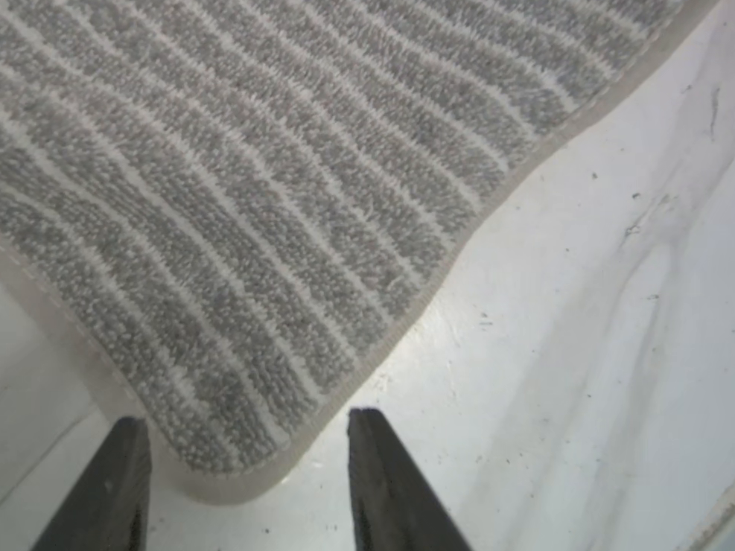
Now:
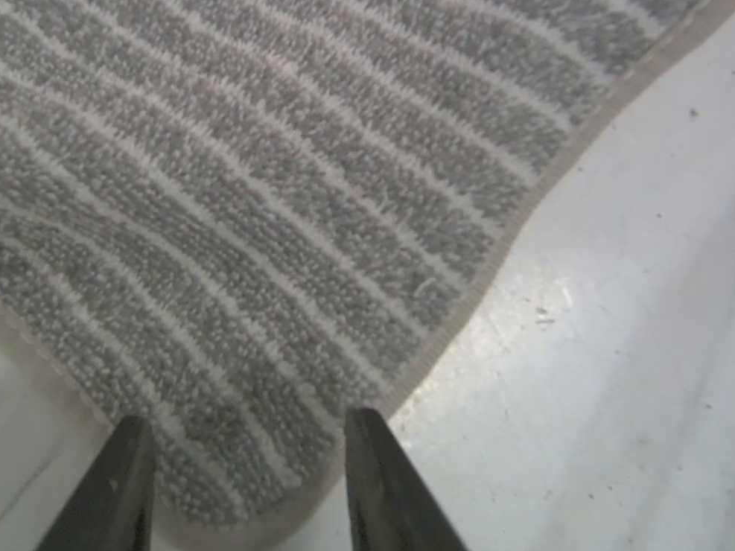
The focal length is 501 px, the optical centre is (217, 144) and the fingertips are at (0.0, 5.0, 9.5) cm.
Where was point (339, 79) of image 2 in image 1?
[342, 109]
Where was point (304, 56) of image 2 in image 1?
[317, 86]
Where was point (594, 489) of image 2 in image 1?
[510, 456]
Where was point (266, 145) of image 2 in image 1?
[286, 154]
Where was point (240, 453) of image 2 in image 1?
[237, 412]
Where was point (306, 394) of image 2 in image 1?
[297, 364]
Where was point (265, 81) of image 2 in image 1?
[287, 102]
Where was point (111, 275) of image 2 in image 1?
[138, 251]
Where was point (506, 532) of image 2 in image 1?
[447, 488]
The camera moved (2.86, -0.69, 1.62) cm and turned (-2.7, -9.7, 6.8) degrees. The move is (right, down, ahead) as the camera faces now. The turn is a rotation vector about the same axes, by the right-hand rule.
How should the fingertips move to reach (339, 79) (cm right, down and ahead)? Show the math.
Match in image 1: (342, 109)
Lens distortion: small
With the camera's turn undone = (342, 109) rotated by (2.7, 9.7, -6.8) degrees = (431, 62)
Parallax in x = 431 - 339 = 92 px
Pixels from centre = 431 - 217 = 214 px
Depth = (focal length * move right - pixels from centre * move ahead) / parallax = (501 * 2.86 - 214 * 1.62) / 92 = (1432.86 - 346.68) / 92 = 1086.18 / 92 = 11.8 cm
Right of the camera = (x - centre x) * depth / focal length = (339 - 217) * 11.8 / 501 = 2.9 cm
Down from the camera = (y - centre y) * depth / focal length = (79 - 144) * 11.8 / 501 = -1.5 cm
Offset = (right, down, depth) - fingertips = (2.9, -1.5, 11.8) - (0.0, 5.0, 9.5) = (2.9, -6.5, 2.3) cm
Between the fingers? no
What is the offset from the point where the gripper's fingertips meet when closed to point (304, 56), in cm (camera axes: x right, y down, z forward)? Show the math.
Match in image 1: (317, 86)
Lens distortion: small
With the camera's turn undone = (317, 86) rotated by (2.7, 9.7, -6.8) degrees = (400, 41)
Parallax in x = 400 - 304 = 96 px
Pixels from centre = 400 - 217 = 183 px
Depth = (focal length * move right - pixels from centre * move ahead) / parallax = (501 * 2.86 - 183 * 1.62) / 96 = (1432.86 - 296.46) / 96 = 1136.4 / 96 = 11.8 cm
Right of the camera ≈ 2.0 cm
Down from the camera ≈ -1.9 cm
Offset = (right, down, depth) - fingertips = (2.0, -1.9, 11.8) - (0.0, 5.0, 9.5) = (2.0, -6.9, 2.3) cm
Between the fingers? no
